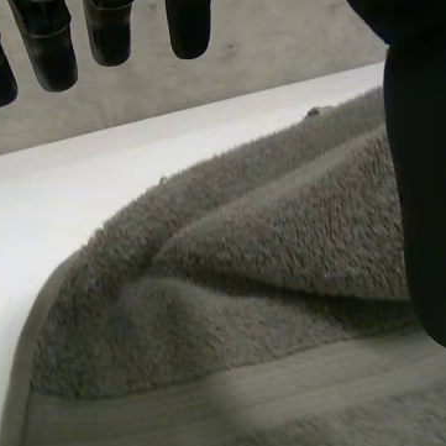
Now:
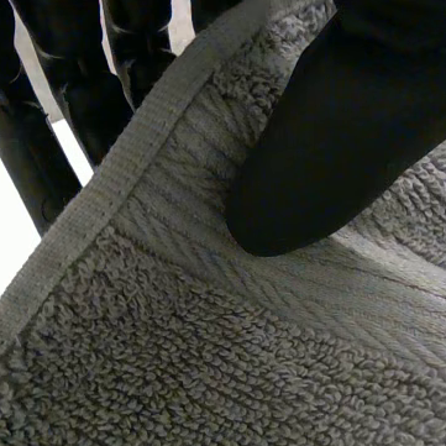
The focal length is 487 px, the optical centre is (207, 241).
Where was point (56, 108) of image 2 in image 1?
[138, 110]
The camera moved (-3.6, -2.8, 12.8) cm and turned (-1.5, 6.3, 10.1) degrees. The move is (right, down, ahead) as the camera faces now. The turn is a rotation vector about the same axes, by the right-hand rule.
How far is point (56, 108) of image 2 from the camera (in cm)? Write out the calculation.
Match in image 1: (138, 110)
Lens distortion: small
Corrected for the turn = (138, 110) rotated by (1.5, -6.3, -10.1) degrees = (58, 112)
Shift in y = 112 - 108 = 4 px, too small to triangulate
Depth ~ 57.6 cm
